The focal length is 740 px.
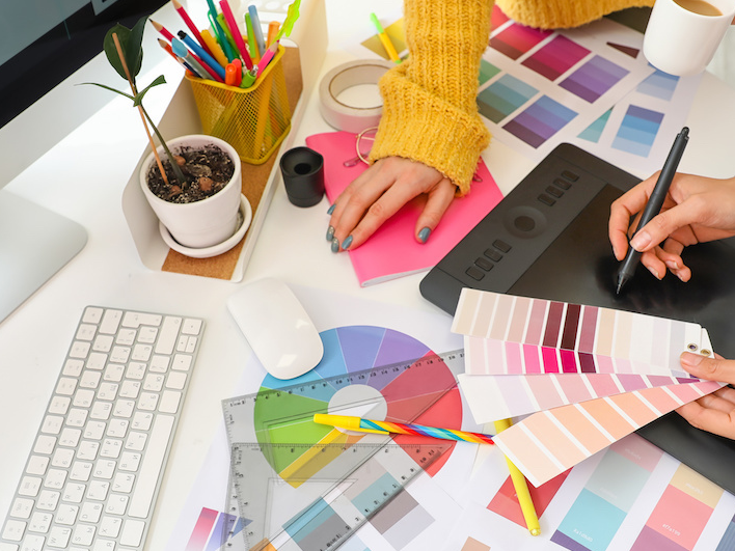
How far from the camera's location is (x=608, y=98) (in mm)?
1055

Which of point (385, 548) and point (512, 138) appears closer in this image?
point (385, 548)

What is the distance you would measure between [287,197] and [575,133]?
15.6 inches

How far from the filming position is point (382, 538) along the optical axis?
674 mm

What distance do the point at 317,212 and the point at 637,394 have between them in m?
0.44

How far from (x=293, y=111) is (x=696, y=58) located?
508 mm

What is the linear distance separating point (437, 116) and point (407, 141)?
0.18ft

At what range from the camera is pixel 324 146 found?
1.02 metres

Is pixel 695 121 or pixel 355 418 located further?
pixel 695 121

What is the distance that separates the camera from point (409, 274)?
0.88m

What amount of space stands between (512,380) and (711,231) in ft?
1.01

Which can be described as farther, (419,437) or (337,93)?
(337,93)

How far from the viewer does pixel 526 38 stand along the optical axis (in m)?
1.15

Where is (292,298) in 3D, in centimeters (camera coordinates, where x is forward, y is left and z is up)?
(83, 8, -3)

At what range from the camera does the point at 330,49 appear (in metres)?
1.14

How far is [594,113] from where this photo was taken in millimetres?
1034

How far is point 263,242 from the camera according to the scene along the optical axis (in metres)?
0.91

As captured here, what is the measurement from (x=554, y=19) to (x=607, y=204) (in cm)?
38

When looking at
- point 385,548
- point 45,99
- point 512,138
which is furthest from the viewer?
point 512,138

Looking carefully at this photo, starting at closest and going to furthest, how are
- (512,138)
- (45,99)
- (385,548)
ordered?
(385,548) → (45,99) → (512,138)

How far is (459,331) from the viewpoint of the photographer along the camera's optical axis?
0.79 meters

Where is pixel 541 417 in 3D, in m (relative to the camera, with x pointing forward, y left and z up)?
(0.72, -0.17, -0.14)

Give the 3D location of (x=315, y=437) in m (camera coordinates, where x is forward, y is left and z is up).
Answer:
(0.73, 0.05, -0.16)
